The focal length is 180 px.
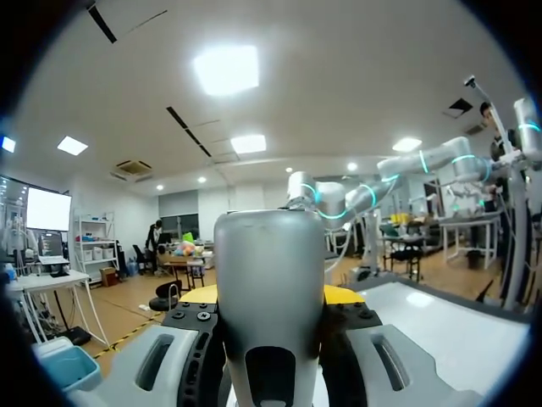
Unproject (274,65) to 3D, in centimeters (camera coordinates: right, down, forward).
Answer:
(-0.3, -148.6, 141.0)

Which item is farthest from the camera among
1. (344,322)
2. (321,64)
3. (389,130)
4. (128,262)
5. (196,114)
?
(128,262)

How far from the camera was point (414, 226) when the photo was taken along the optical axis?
7.208 feet

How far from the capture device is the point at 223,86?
4.987ft

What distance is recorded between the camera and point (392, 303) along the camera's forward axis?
0.424 meters

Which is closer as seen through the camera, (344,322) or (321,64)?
(344,322)

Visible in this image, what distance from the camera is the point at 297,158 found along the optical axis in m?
3.906

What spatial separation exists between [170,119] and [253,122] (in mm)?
1241

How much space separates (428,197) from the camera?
388.5 centimetres

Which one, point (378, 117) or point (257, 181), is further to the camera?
point (257, 181)

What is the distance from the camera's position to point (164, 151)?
2.746 m

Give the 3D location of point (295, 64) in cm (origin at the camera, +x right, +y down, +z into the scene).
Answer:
(20.8, -151.0, 140.9)

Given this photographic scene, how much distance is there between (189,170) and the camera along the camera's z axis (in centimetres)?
384.3

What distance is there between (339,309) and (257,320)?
0.124ft

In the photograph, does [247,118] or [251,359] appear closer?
[251,359]

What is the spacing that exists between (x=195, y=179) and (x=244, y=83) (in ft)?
10.847

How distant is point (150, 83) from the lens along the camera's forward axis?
3.914 ft

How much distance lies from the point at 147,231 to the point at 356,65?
6.175 m

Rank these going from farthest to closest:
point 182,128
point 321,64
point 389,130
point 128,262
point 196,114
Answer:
point 128,262 → point 389,130 → point 182,128 → point 196,114 → point 321,64

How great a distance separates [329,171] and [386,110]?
2919 millimetres

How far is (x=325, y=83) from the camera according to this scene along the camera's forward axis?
1697 millimetres

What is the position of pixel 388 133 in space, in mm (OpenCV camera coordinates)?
(2281, -1539, 2854)

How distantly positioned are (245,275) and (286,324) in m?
0.029
